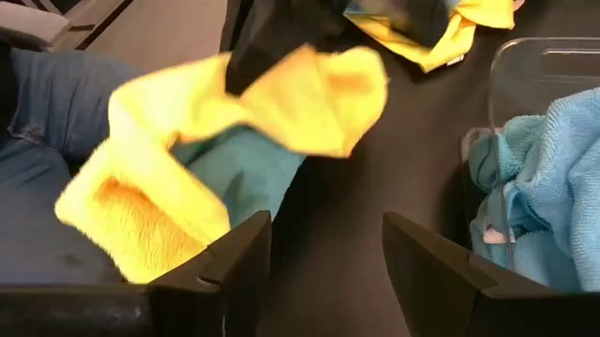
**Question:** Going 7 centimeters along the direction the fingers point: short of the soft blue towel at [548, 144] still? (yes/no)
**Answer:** Yes

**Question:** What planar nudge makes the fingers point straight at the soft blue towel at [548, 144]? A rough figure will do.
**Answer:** 16 centimeters right, then 0 centimeters up

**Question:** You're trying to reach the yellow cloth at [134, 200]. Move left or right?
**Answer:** Left

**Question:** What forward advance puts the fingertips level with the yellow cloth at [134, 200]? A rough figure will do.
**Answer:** Around 6 centimeters

